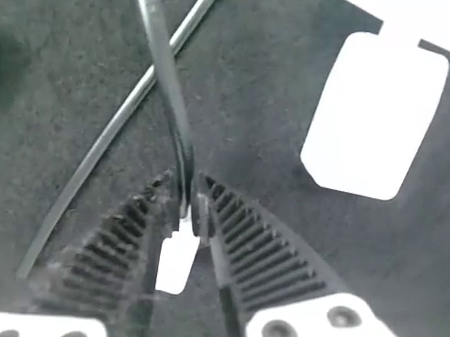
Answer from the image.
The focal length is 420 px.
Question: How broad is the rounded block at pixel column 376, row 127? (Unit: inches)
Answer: The rounded block at pixel column 376, row 127: about 1.6 in.

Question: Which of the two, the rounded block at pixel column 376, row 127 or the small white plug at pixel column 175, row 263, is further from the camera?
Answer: I'd go with the small white plug.

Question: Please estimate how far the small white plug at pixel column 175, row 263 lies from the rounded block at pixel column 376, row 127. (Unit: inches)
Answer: Roughly 3.7 in in a straight line.

